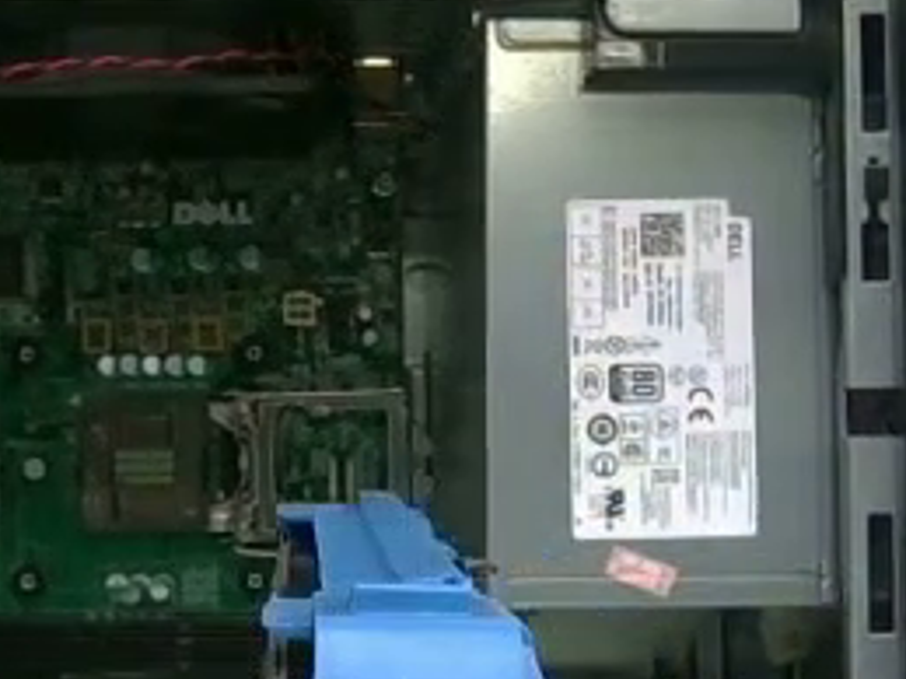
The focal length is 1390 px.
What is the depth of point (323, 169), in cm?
46.0
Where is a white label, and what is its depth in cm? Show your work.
Location: (659, 267)
Edges: (659, 199), (665, 535)
Size in the image = sqrt((665 - 659)^2 + (535 - 199)^2) = 336 px
Physical size: about 7.7 cm
Depth = focal length * physical size / size in the image = 1390 * 7.7 / 336 = 31.9 cm
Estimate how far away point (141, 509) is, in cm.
45.6
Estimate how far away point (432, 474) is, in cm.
43.1
